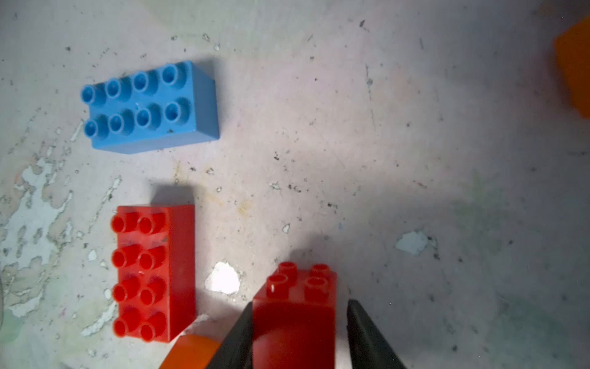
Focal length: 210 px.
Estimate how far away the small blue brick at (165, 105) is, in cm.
11.0
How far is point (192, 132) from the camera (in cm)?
10.1
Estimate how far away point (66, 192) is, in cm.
13.9
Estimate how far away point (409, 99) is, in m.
0.097
